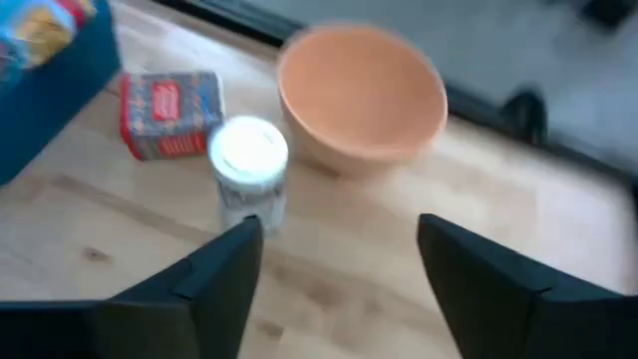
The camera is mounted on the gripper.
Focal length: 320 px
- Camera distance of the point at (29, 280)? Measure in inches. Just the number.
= 9.1
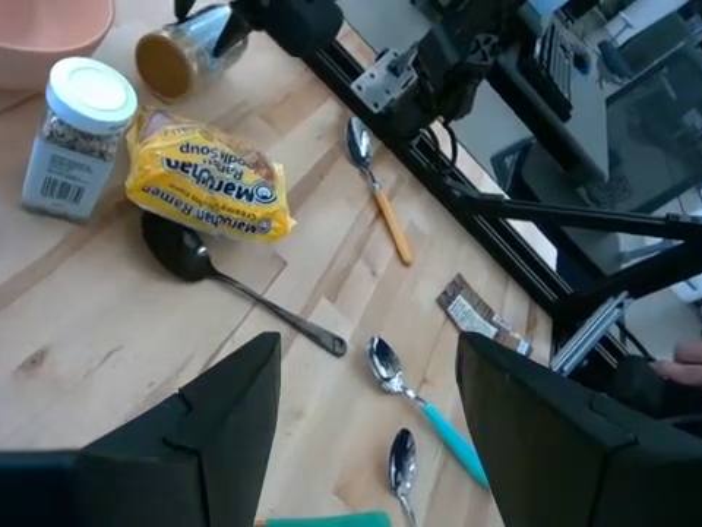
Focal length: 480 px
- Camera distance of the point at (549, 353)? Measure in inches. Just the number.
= 25.8
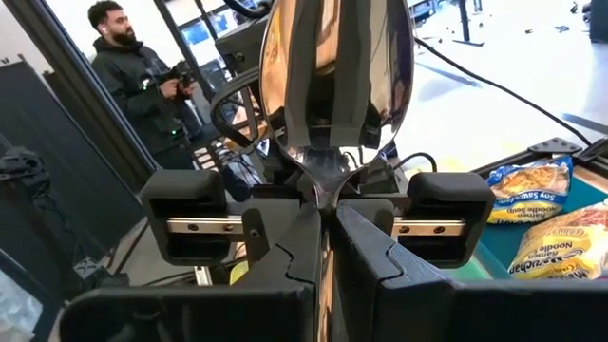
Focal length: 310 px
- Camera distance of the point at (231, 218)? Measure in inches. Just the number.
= 7.0
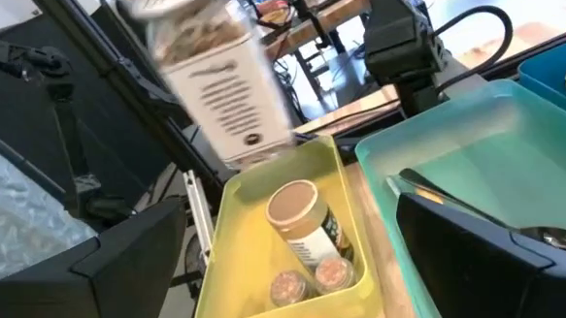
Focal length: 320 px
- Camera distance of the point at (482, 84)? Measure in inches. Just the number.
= 15.2
